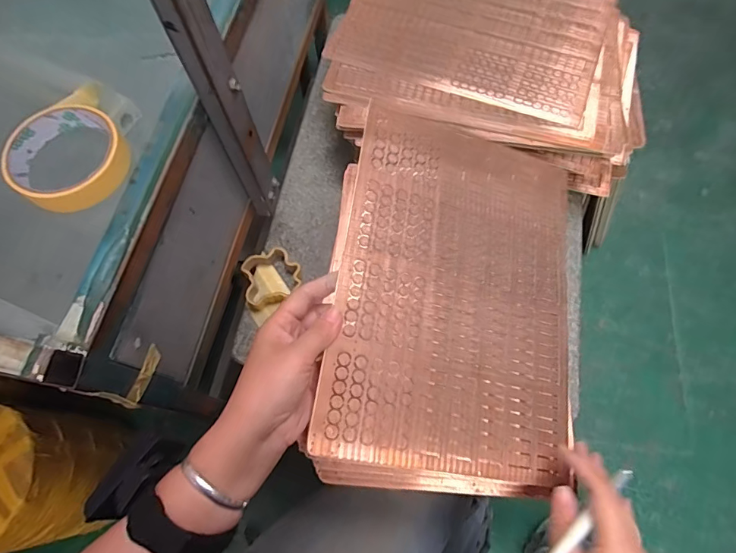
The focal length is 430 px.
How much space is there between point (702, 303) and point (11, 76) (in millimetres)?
1342

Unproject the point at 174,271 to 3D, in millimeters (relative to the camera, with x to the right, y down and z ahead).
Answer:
(-173, -5, 388)

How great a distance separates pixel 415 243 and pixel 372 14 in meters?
0.369

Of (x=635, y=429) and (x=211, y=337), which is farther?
(x=635, y=429)

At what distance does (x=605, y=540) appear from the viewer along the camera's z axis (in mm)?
306

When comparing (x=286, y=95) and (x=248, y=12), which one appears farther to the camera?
(x=286, y=95)

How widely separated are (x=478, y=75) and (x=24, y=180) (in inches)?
19.11

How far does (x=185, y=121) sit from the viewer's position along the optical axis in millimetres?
373

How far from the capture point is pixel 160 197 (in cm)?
35.4

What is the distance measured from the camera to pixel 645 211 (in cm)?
114.4

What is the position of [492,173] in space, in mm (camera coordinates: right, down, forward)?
(131, -108, 456)

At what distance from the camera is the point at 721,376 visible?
99.0 cm

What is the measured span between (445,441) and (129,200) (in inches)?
12.55

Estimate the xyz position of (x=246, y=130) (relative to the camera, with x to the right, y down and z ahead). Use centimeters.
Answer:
(-12.3, -14.7, 43.9)

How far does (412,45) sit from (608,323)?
2.737ft

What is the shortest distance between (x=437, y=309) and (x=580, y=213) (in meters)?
0.318

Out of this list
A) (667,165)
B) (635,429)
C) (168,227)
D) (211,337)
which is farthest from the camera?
(667,165)

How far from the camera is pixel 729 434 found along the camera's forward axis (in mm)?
938

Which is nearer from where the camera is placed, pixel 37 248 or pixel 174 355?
pixel 174 355

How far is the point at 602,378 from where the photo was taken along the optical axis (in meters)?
1.017

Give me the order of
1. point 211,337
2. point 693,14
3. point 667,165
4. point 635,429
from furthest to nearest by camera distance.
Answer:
1. point 693,14
2. point 667,165
3. point 635,429
4. point 211,337

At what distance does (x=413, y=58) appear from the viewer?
55.9 cm

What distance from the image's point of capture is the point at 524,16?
22.53 inches
